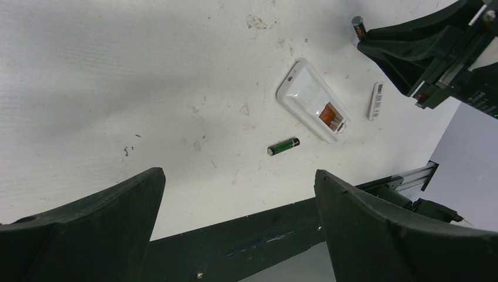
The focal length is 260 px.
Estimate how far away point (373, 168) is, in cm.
49.4
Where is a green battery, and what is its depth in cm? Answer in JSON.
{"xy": [293, 142], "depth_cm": 30.8}
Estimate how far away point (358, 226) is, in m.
0.090
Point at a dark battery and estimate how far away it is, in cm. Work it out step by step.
Pixel: (357, 20)
Edge pixels: (355, 16), (363, 39)
Apparent size = sqrt((363 - 355)^2 + (39 - 16)^2) = 24 px
Actual size ≈ 2.6 cm
Depth = focal length * actual size / apparent size = 260 * 2.6 / 24 = 28.2 cm
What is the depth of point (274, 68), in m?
0.252
